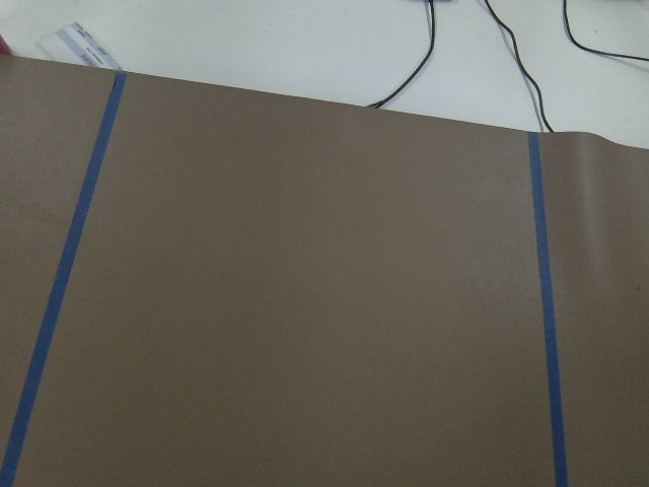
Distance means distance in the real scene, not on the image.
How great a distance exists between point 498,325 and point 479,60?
0.40m

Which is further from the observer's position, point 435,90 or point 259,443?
point 435,90

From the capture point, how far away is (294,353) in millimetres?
371

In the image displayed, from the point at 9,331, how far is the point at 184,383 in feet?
0.44

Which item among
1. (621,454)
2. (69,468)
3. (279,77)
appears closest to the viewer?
(69,468)

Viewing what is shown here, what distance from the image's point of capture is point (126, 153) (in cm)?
40.9

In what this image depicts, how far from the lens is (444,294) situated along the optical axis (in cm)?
40.3

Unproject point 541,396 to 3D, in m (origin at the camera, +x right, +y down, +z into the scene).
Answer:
(0.177, 0.123, 0.384)

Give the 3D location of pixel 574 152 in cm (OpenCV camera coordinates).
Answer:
(24.9, -9.2, 46.8)

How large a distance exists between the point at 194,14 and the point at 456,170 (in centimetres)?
39.8

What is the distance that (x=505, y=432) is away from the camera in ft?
1.22

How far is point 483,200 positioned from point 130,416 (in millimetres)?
347

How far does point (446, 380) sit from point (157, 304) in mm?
238

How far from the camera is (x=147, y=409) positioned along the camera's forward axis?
344mm

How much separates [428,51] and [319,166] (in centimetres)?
31.2

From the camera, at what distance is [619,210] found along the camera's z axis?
1.488 ft

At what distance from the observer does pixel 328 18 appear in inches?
24.71

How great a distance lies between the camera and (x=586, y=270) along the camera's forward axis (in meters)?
0.43

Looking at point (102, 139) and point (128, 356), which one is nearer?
point (128, 356)

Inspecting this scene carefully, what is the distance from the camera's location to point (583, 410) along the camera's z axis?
38.4 cm

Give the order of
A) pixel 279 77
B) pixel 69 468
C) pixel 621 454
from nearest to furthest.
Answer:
pixel 69 468 → pixel 621 454 → pixel 279 77

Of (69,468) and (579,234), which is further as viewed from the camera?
(579,234)

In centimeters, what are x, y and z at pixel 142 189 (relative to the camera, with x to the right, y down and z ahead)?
(-15.5, -4.8, 40.0)
